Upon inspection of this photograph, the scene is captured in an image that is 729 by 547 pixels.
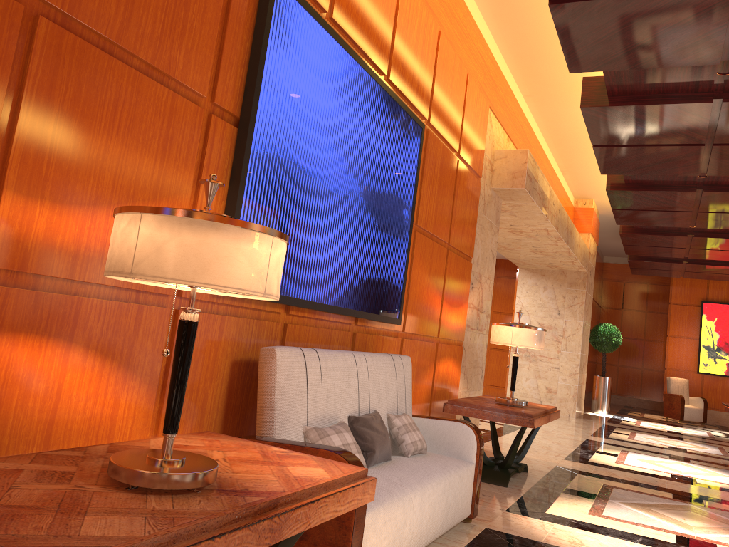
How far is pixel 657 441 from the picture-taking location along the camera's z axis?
9.64 metres

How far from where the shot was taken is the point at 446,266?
5401 millimetres

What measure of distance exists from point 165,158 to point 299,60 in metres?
0.99

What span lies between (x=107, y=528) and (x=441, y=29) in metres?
4.55

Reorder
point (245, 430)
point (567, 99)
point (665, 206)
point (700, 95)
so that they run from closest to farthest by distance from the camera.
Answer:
point (245, 430)
point (700, 95)
point (567, 99)
point (665, 206)

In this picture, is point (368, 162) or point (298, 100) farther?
point (368, 162)

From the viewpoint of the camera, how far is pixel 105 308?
2135 mm

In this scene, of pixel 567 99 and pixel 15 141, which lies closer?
pixel 15 141

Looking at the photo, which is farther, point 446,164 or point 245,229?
point 446,164

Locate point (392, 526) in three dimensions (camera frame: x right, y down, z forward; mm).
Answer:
(116, 1152, 2612)

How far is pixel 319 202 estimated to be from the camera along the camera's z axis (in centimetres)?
328

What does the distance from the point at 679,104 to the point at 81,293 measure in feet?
16.5

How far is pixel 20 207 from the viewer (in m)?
1.84

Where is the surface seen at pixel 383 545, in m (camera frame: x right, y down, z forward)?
(0.08, 1.19, 2.53)

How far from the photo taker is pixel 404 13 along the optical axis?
168 inches

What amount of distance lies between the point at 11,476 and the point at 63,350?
1.86 feet

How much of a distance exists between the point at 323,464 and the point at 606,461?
5.88 m

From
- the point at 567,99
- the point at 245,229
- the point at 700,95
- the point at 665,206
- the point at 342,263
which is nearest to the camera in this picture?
the point at 245,229

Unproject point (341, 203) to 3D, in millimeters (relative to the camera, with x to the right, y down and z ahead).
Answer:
(-128, -249, 3501)

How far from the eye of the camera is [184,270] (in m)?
1.45

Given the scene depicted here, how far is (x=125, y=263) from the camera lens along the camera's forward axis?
4.87 ft

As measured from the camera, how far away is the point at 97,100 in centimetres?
206

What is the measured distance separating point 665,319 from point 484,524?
51.6 feet
